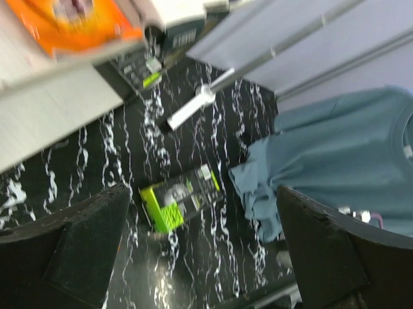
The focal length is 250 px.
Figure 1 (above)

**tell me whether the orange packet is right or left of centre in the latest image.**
left

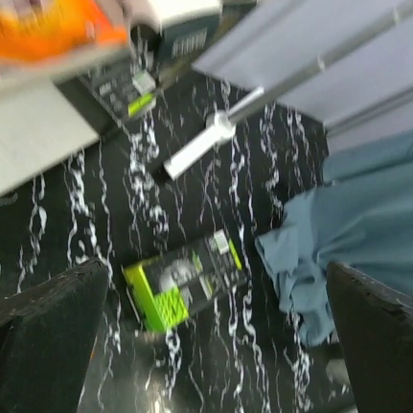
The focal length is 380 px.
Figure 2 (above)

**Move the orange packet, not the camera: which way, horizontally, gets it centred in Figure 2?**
right

